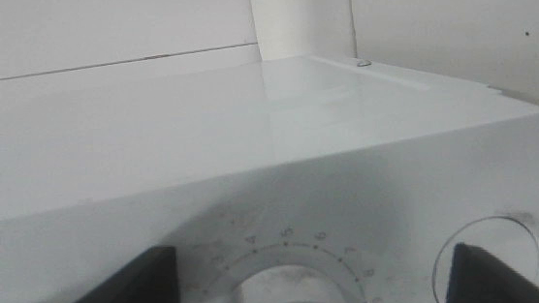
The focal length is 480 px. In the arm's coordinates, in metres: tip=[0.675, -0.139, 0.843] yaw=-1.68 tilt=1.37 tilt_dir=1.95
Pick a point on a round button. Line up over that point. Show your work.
Round button: pixel (509, 241)
Going straight down, the gripper lands at: (311, 283)
Gap right in the image ≈ -0.006 m (measured parallel to the ground, though from here the point appears right of the landing spot)
Gap up in the image ≈ -0.012 m (measured parallel to the ground, though from here the point appears above the landing spot)
Image right, in the arm's axes = (cos(yaw), sin(yaw)) = (cos(-1.68), sin(-1.68)) = (-0.109, -0.994)
Image up, in the arm's axes = (-sin(yaw), cos(yaw)) = (0.994, -0.109)
Move = gap right × image right + gap up × image up = -0.006 × (-0.109, -0.994) + (-0.012) × (0.994, -0.109) = (-0.011, 0.007) m
Target = tip + move = (0.675, -0.139) + (-0.011, 0.007) = (0.664, -0.132) m
Length of the move = √((-0.011)² + 0.007²) = 0.013 m
Lined up to begin with (within 0.02 m)? 0.013 < 0.02, so yes
